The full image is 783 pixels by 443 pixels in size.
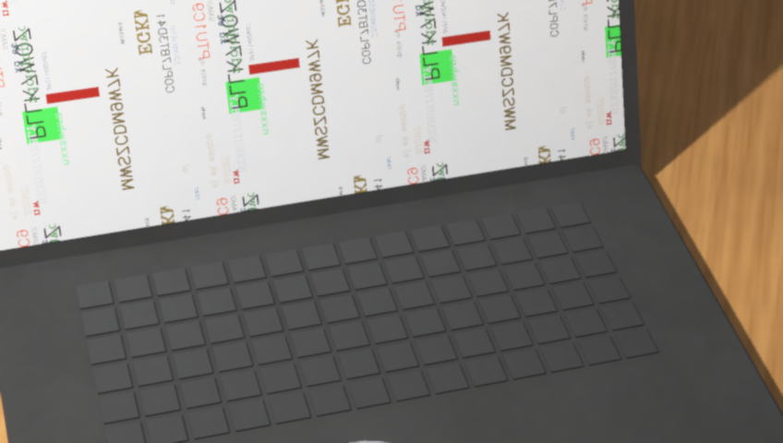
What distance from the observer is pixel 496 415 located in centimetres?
83.5

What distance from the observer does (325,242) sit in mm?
919

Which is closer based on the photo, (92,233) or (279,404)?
(279,404)

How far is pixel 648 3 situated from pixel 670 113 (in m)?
0.107

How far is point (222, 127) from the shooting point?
90.6cm

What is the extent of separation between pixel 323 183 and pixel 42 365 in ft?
0.571

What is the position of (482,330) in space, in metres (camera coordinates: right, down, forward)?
(0.044, 0.053, 0.874)

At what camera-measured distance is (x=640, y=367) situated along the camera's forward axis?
33.84 inches

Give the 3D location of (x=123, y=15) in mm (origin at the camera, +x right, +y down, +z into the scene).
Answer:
(-130, -100, 877)

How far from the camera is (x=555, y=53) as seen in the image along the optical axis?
940 millimetres

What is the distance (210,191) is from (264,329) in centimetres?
8.6

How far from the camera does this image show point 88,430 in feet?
2.696

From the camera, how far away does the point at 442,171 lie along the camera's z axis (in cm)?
94.3

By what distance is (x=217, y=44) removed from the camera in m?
0.893

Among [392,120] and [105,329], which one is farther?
[392,120]

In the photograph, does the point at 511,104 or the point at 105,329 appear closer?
the point at 105,329

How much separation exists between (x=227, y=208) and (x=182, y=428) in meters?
0.140
